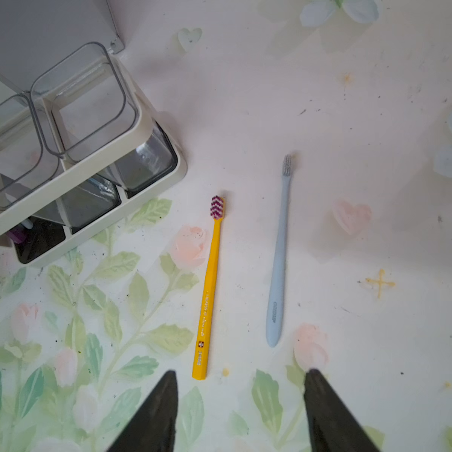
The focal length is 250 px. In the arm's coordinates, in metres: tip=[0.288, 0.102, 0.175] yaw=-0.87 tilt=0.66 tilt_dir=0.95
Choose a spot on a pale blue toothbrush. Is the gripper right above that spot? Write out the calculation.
Pale blue toothbrush: at (274, 325)
Going straight down, the gripper lands at: (272, 320)
Gap right in the image ≈ 0.001 m
Gap up in the image ≈ -0.005 m
Image right, in the arm's axes = (cos(yaw), sin(yaw)) = (cos(-0.87), sin(-0.87)) = (0.645, -0.764)
Image up, in the arm's axes = (-sin(yaw), cos(yaw)) = (0.764, 0.645)
Move = gap right × image right + gap up × image up = 0.001 × (0.645, -0.764) + (-0.005) × (0.764, 0.645) = (-0.003, -0.004) m
New position = tip + move = (0.288, 0.102) + (-0.003, -0.004) = (0.285, 0.098) m
Distance to move = √((-0.003)² + (-0.004)²) = 0.005 m
Lined up (within 0.02 m)? 0.005 < 0.02, so yes
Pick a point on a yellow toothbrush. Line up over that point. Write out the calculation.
Yellow toothbrush: at (218, 203)
Going straight down, the gripper lands at: (272, 320)
Gap right in the image ≈ -0.056 m
Gap up in the image ≈ 0.113 m
Image right, in the arm's axes = (cos(yaw), sin(yaw)) = (cos(-0.87), sin(-0.87)) = (0.645, -0.764)
Image up, in the arm's axes = (-sin(yaw), cos(yaw)) = (0.764, 0.645)
Move = gap right × image right + gap up × image up = -0.056 × (0.645, -0.764) + 0.113 × (0.764, 0.645) = (0.050, 0.116) m
New position = tip + move = (0.288, 0.102) + (0.050, 0.116) = (0.338, 0.218) m
Distance to move = √(0.050² + 0.116²) = 0.126 m
Lined up before moving (within 0.02 m)? 0.126 ≥ 0.02, so no
